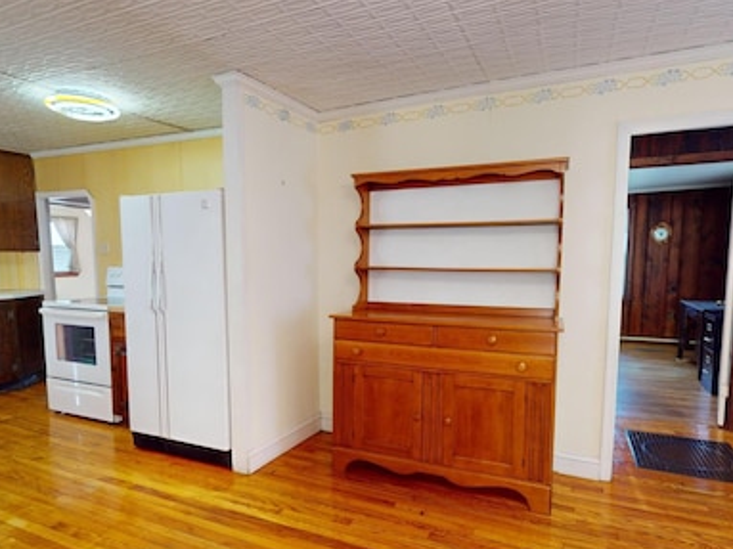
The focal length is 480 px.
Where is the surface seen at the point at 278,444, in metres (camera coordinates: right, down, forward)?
(-0.59, 1.15, 3.14)

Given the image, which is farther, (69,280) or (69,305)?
(69,280)

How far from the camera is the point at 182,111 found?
3.64 metres

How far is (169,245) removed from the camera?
309 cm

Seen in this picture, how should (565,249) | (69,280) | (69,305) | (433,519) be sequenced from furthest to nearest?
(69,280) > (69,305) > (565,249) > (433,519)

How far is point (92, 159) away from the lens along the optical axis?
4798mm

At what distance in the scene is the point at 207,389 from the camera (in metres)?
3.02

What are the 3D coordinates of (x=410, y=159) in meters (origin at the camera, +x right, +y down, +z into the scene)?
(0.29, -0.75, 3.22)

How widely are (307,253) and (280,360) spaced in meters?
0.78

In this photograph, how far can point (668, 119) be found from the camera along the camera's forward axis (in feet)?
8.53

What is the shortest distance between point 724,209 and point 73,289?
9.68 meters

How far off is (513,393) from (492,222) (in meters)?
1.00

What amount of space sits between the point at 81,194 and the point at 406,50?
390cm

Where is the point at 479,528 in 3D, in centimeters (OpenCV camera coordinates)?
(55, 125, 228)

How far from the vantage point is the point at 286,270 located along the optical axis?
10.6 feet

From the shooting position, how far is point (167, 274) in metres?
3.11

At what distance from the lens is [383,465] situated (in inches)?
107

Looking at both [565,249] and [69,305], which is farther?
[69,305]

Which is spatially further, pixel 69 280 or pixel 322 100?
pixel 69 280

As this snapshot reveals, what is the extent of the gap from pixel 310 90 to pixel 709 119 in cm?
221

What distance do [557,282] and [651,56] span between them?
127 cm

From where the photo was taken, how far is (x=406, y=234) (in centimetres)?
325

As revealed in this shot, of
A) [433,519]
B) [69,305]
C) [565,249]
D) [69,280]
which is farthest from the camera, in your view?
[69,280]
